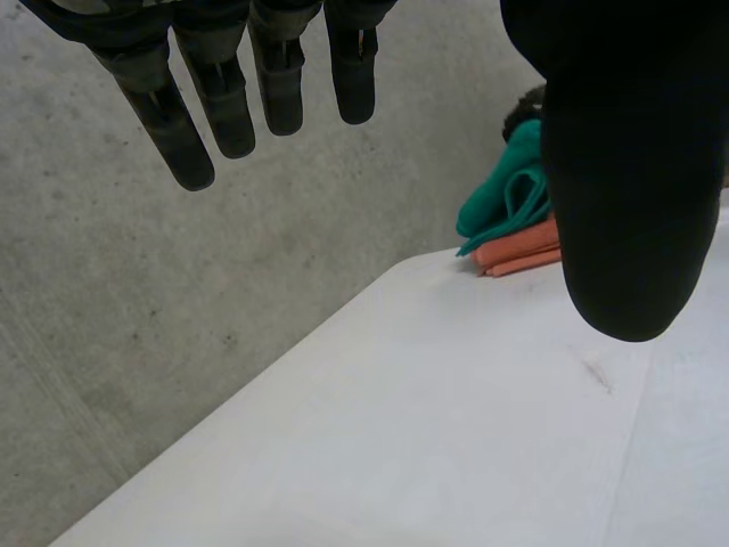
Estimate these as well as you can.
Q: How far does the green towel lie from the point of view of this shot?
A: Approximately 25.2 inches
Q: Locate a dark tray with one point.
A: No dark tray visible
